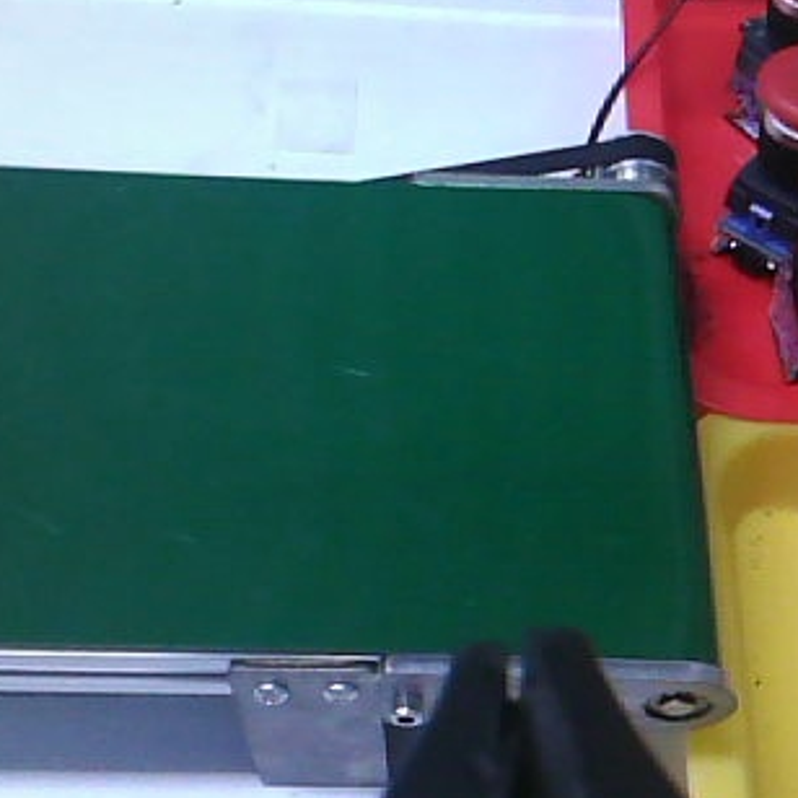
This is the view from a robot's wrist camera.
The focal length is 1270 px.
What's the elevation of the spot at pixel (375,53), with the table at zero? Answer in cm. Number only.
0.0

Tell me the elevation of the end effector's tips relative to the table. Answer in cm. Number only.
21.9

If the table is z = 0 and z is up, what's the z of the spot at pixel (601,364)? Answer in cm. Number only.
6.9

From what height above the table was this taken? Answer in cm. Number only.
33.1

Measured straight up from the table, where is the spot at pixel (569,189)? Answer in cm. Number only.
7.1

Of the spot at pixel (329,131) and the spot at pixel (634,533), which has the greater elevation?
spot at pixel (634,533)

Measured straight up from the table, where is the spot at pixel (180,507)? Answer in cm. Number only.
6.8

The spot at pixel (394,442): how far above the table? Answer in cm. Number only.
6.7

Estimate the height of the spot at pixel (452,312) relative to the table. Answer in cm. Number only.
6.8

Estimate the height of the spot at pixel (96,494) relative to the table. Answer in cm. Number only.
6.8

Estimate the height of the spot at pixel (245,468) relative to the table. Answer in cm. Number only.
6.8

